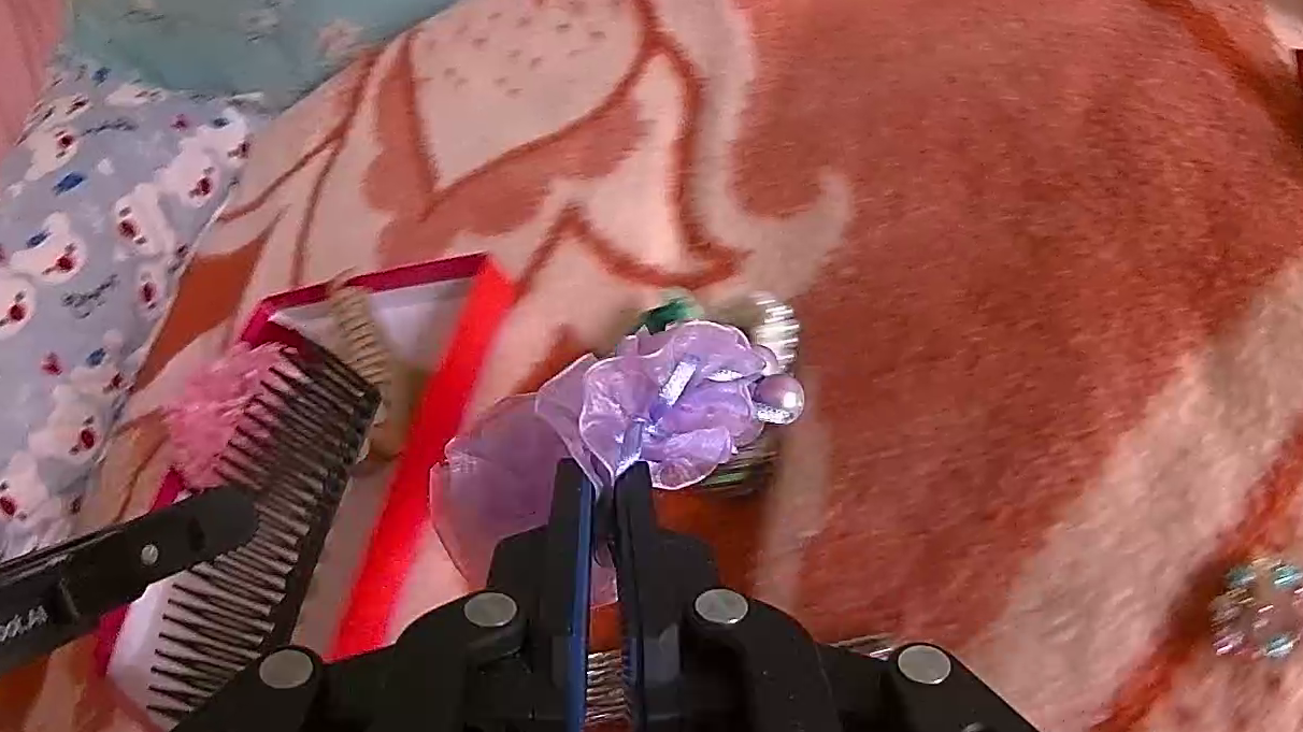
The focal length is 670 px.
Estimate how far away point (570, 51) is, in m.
0.427
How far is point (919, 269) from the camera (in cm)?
23.6
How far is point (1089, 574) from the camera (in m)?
0.131
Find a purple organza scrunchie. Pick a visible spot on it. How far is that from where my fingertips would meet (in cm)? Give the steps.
Where the fingertips would meet: at (599, 491), depth: about 12.9 cm
Purple organza scrunchie: at (673, 402), depth: about 13.8 cm
Ahead = object depth - fingertip depth = 13.8 - 12.9 = 0.9 cm
Right of the fingertips: about 1.6 cm
Down from the fingertips: about -1.7 cm
Distance = sqrt(ahead^2 + right^2 + down^2) = sqrt(0.9^2 + 1.6^2 + (-1.7)^2) = 2.5 cm
